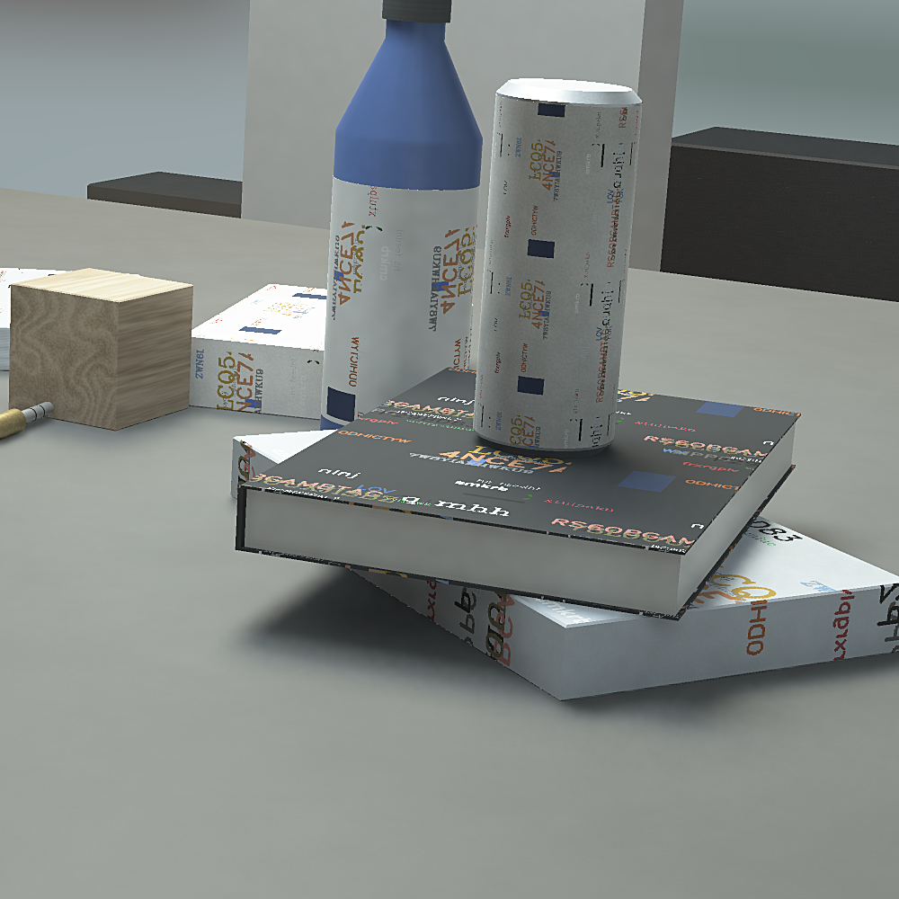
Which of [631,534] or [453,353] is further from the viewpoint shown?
[453,353]

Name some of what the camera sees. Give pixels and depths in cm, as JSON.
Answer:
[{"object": "can", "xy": [556, 266], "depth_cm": 79.5}, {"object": "bottle", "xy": [401, 220], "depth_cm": 96.1}]

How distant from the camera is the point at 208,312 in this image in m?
1.306

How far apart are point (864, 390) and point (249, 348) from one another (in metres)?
0.355

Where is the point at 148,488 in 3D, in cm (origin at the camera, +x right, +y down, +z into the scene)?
(-12.5, 1.6, 92.5)

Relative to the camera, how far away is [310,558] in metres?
0.752

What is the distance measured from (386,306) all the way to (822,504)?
209 mm

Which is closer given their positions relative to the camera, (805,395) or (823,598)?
(823,598)

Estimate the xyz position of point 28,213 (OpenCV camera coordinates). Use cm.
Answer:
(-30.8, -17.3, 163.1)

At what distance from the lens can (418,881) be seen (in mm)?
575

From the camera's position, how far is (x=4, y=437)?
0.984 metres

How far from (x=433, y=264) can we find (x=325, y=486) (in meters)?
0.233

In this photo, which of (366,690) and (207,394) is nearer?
(366,690)

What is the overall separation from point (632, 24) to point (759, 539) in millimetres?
1412

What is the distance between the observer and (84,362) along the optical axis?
3.331 ft

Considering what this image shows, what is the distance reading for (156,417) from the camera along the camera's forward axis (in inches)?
41.10

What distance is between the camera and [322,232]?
1634 mm

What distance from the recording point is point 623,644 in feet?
2.352
